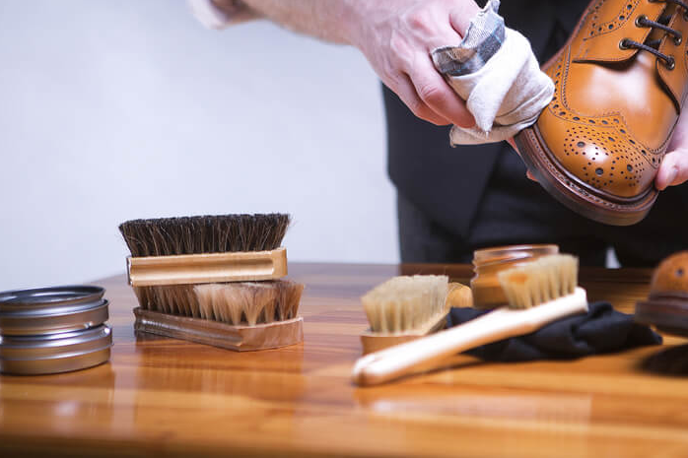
1. depth from camera for the black cloth on table at x=565, y=335
(in cm) Just the number.
85
2. From this photo, how wide is the long-handled brush at x=519, y=316 (cm)? Just the number.
4
3. Estimate the camera's range to the long-handled brush at x=519, y=316. (in cm) Just the number.
85
